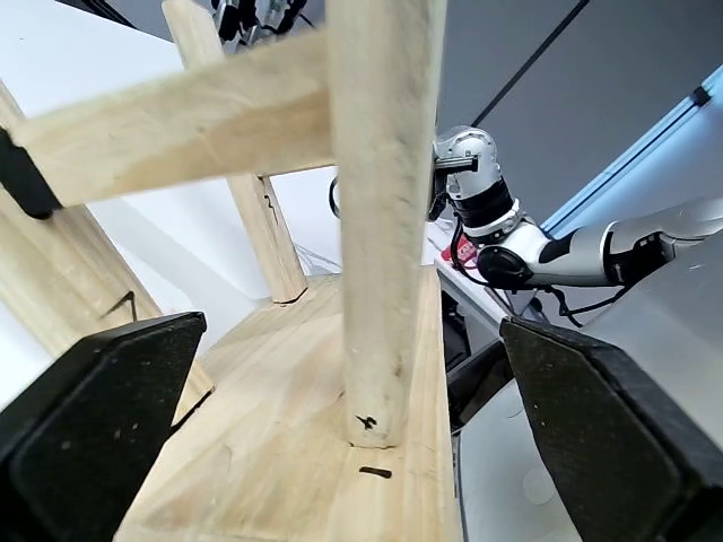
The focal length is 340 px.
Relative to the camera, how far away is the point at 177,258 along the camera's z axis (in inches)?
11.12

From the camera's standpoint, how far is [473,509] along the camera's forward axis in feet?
0.70

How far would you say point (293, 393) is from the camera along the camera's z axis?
155mm

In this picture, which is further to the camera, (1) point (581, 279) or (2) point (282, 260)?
(1) point (581, 279)

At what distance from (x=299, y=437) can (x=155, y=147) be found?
104 mm

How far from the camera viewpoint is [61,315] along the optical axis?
4.97 inches

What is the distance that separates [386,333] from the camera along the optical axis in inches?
3.67

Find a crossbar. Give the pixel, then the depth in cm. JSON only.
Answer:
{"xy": [182, 125], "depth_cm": 9.7}

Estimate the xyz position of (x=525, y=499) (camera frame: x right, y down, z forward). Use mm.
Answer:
(91, 113, 190)

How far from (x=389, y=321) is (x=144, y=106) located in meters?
0.09

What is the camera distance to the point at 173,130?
9.8cm

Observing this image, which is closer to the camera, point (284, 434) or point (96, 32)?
point (284, 434)

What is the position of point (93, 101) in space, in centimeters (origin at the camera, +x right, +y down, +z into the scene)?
(-7.7, -5.6, 9.8)

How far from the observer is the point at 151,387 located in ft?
0.25

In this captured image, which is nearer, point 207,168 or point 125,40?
point 207,168

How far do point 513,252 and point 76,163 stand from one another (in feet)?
1.34

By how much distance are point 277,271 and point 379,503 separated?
21.3 cm

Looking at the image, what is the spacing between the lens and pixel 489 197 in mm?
381
